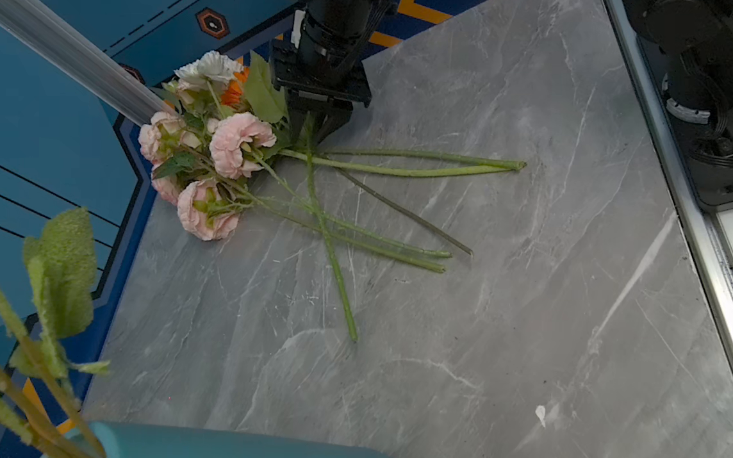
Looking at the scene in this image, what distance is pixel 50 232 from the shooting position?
19.8 centimetres

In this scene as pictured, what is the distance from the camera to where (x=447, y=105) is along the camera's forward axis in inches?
19.28

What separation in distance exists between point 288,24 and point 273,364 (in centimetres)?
46.8

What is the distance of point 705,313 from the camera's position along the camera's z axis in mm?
256

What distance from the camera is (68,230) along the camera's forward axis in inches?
7.95

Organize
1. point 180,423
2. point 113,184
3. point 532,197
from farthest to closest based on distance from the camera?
point 113,184, point 180,423, point 532,197

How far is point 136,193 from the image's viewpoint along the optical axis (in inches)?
31.51

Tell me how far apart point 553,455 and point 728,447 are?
0.339 ft

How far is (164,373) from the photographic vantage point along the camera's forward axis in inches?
21.63

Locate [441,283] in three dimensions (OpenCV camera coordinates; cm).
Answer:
(7.0, 4.7, 38.6)

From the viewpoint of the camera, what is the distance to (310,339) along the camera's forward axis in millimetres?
445

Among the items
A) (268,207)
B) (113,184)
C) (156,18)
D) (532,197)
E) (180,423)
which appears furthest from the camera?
(113,184)

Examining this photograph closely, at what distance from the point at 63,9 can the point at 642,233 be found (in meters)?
0.813

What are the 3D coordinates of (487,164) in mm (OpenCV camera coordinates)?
(121, -59, 414)

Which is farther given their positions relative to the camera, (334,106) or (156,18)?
(156,18)

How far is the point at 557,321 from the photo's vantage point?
310mm

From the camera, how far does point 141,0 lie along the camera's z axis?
68.3 centimetres

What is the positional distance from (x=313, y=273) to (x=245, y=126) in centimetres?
19.2

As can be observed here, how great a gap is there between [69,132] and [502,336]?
71.5cm

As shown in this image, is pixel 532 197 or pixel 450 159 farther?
pixel 450 159

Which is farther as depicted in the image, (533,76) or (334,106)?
(334,106)

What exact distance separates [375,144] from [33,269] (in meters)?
0.384

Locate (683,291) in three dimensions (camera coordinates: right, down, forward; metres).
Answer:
(0.223, 0.040, 0.270)
